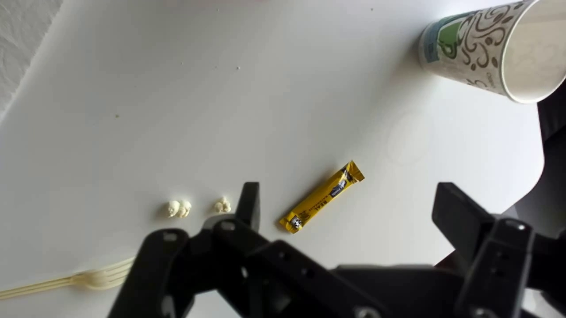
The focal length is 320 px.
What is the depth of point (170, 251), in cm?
10.0
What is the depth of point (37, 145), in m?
0.266
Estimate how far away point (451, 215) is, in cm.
14.3
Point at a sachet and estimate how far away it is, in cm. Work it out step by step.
Pixel: (322, 198)
Opposite edges: (283, 228), (359, 168)
Size in pixels = √((359 - 283)² + (228 - 168)²) = 97 px
True size ≈ 11.0 cm
Depth = focal length · true size / size in pixels = 320 · 11.0 / 97 = 36.3 cm
